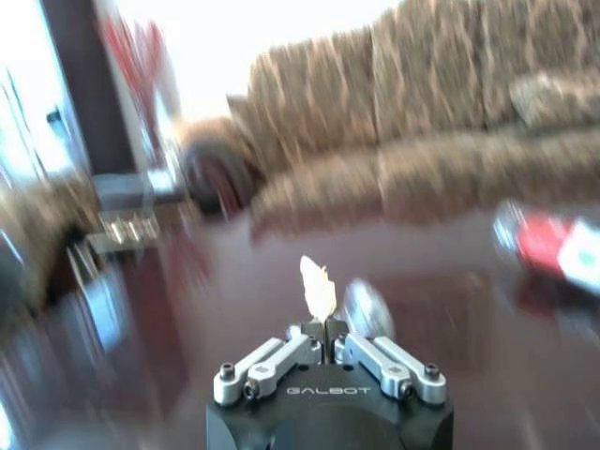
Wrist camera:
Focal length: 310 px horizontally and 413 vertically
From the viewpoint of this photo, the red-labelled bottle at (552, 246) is 37.9 centimeters away.
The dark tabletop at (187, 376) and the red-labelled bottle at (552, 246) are 46.3 centimeters apart.
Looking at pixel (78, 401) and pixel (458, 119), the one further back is pixel (458, 119).
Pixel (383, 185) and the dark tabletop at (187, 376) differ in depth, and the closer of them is the dark tabletop at (187, 376).
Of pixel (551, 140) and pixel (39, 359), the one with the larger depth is pixel (551, 140).
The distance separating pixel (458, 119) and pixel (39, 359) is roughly 171.1 centimeters.
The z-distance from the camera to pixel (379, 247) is 55.3 centimeters.
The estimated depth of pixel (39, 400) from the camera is 37.3 centimeters.
